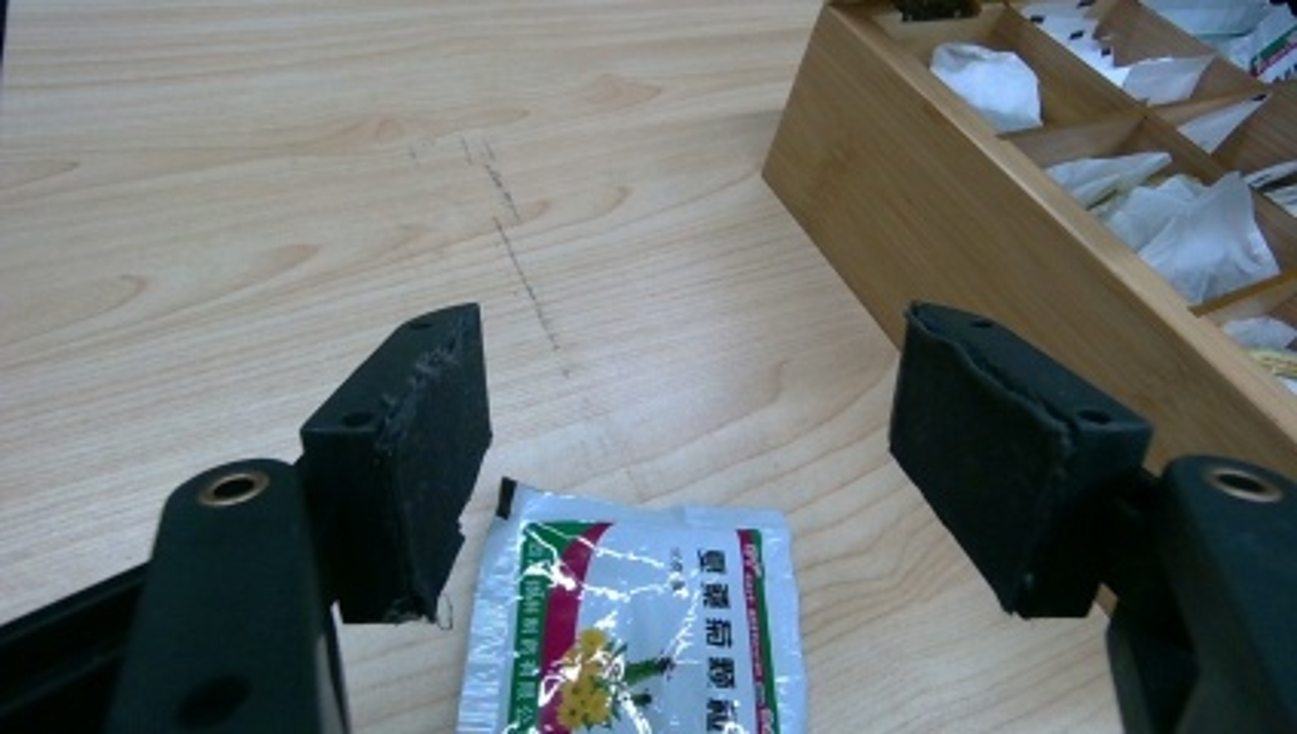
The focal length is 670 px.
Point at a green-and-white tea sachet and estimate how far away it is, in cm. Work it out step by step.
Location: (637, 628)
Opposite edges: (472, 610), (796, 610)
Size in pixels = 796 − 472 = 324 px
Actual size ≈ 8.2 cm
Depth = focal length × actual size ÷ size in pixels = 670 × 8.2 ÷ 324 = 17.0 cm
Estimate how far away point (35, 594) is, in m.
0.152
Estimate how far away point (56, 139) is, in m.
0.236
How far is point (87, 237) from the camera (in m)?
0.213
